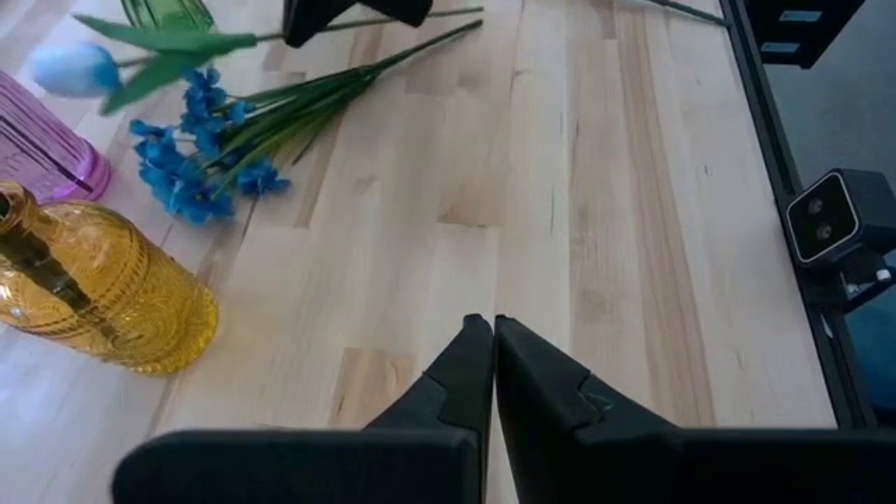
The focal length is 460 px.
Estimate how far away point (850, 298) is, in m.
0.26
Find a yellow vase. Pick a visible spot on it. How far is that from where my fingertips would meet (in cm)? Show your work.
Where the fingertips would meet: at (493, 335), depth ≈ 11.0 cm
Yellow vase: at (98, 293), depth ≈ 20.4 cm
Forward = object depth - fingertip depth = 20.4 - 11.0 = 9.4 cm
Right of the fingertips ≈ -17.1 cm
Down from the fingertips ≈ -0.2 cm
Straight-line distance = √(forward² + right² + down²) = √(9.4² + (-17.1)² + (-0.2)²) = 19.5 cm
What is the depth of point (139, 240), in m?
0.22
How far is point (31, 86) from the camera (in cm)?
39.2
